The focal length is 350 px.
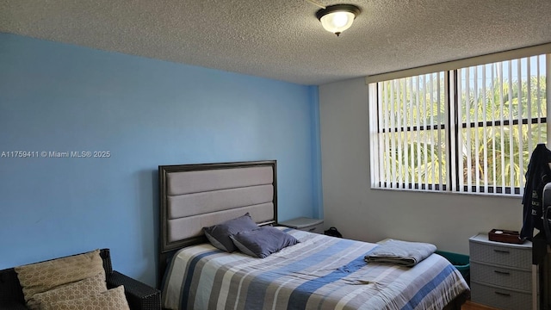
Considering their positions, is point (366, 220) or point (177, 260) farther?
point (366, 220)

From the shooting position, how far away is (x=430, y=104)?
4.04 meters

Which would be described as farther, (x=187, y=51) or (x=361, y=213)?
(x=361, y=213)

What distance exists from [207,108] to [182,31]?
4.12ft

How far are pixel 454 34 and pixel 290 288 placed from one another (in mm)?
2367

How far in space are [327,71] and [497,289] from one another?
9.22 ft

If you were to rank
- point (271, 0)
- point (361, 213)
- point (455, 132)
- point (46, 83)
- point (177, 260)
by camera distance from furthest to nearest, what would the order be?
1. point (361, 213)
2. point (455, 132)
3. point (177, 260)
4. point (46, 83)
5. point (271, 0)

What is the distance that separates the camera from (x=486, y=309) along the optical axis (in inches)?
129

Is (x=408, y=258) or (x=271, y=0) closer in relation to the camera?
(x=271, y=0)

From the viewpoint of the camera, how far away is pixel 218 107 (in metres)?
3.90

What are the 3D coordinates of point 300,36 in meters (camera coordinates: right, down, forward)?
(0.20, -0.95, 2.82)

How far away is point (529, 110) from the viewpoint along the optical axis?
11.2ft

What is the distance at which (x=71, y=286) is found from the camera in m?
2.40

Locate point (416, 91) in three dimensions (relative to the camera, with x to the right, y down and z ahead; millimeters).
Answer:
(1670, -751, 4145)

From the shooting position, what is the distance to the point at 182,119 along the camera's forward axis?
3.59 m

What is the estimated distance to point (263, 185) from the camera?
426 centimetres

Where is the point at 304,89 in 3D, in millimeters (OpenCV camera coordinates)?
(410, -925, 4969)

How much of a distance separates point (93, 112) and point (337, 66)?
2501 mm

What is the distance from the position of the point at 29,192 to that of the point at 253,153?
7.58ft

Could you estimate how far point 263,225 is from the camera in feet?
13.8

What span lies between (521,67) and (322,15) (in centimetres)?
236

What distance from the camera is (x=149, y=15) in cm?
231

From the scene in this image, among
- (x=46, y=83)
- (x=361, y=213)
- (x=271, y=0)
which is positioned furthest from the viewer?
(x=361, y=213)
